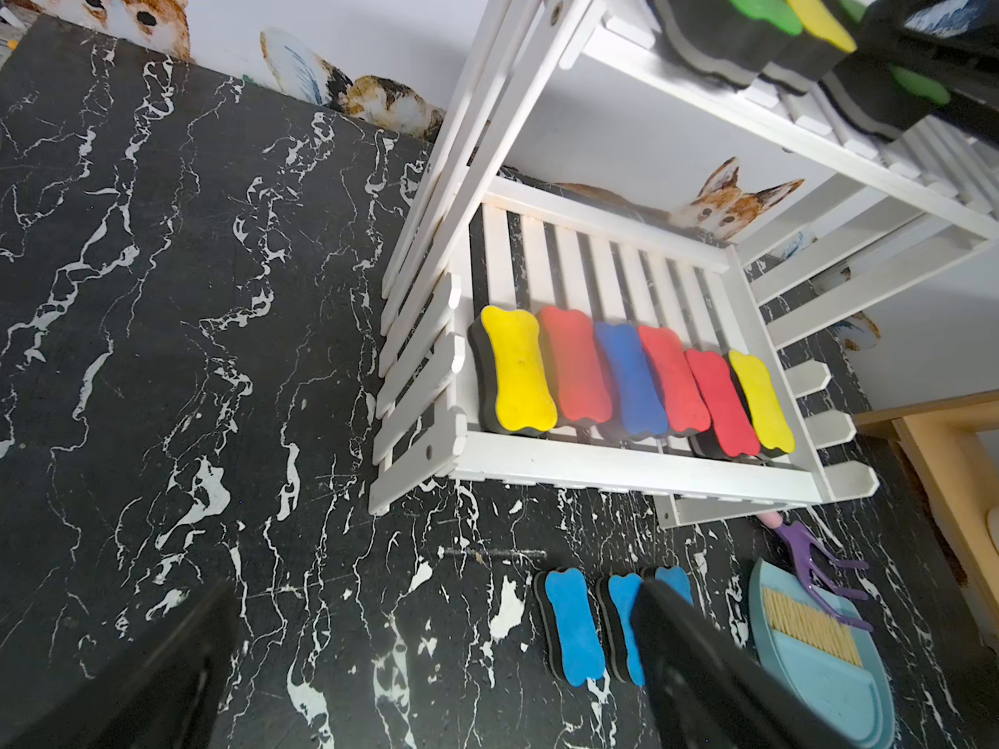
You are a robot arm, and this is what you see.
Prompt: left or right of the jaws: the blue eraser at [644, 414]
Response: Going by the photo, right.

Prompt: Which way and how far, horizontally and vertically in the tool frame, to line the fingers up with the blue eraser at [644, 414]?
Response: It's 4.8 in to the right and 1.9 in down in the gripper's frame.

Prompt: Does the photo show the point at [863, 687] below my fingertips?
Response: Yes.

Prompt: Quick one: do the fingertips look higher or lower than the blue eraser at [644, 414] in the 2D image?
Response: The fingertips are lower in the 2D image.

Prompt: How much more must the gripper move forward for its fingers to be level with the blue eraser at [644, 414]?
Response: 5.7 in more.

